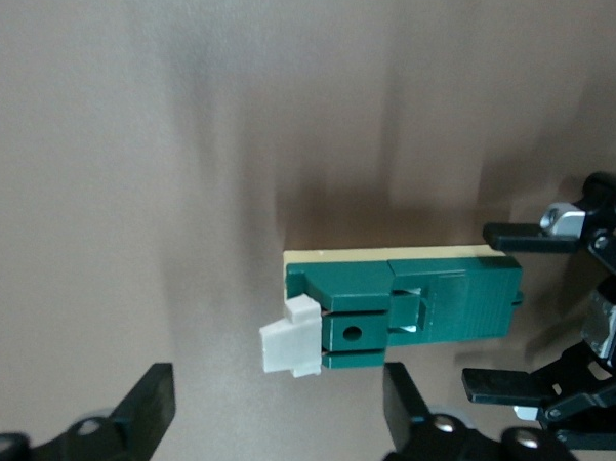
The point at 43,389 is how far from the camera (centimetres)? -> It's about 23.1 centimetres away.
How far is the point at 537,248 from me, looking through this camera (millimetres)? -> The point at 537,248 sits about 184 millimetres away.
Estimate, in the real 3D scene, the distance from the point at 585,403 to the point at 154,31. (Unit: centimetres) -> Approximately 26.6 centimetres.
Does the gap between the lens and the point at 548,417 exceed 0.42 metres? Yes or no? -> No.
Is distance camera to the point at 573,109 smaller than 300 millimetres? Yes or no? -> Yes.
